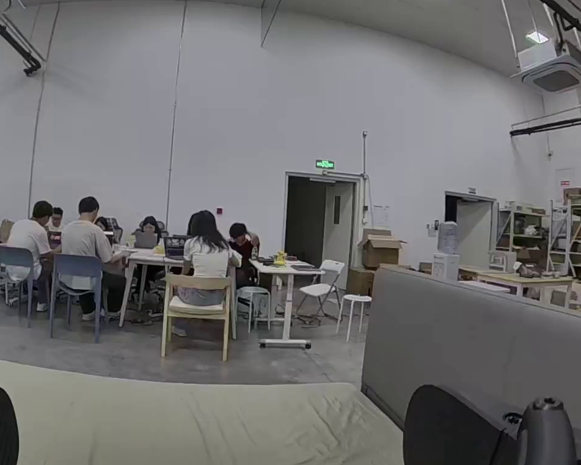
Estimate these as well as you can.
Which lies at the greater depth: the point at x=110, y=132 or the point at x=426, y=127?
the point at x=426, y=127
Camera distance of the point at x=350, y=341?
roughly 11.9 ft
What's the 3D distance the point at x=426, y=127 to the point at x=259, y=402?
roughly 24.5 ft
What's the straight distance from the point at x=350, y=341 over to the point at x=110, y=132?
roughly 16.7 ft
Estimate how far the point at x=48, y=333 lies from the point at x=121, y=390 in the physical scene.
roughly 7.5 ft
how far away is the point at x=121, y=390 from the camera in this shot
roughly 3.6 ft
